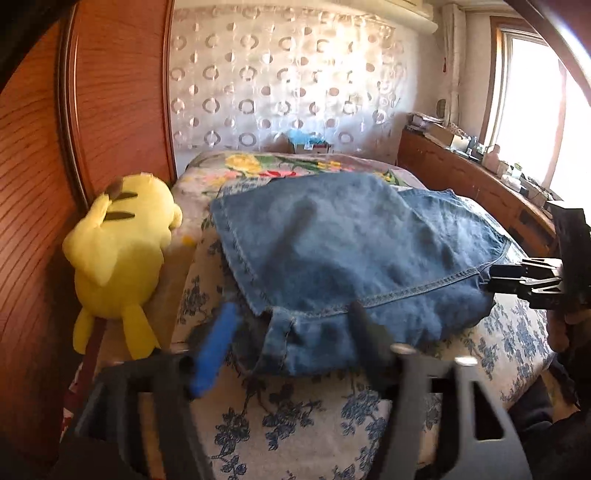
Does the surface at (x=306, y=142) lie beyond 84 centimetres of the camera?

Yep.

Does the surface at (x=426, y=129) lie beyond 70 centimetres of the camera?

Yep.

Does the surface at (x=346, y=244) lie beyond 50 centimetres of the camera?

Nope.

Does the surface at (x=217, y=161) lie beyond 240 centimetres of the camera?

Nope.

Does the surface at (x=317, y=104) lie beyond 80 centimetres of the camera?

Yep.

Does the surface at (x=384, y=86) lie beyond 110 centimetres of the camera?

Yep.

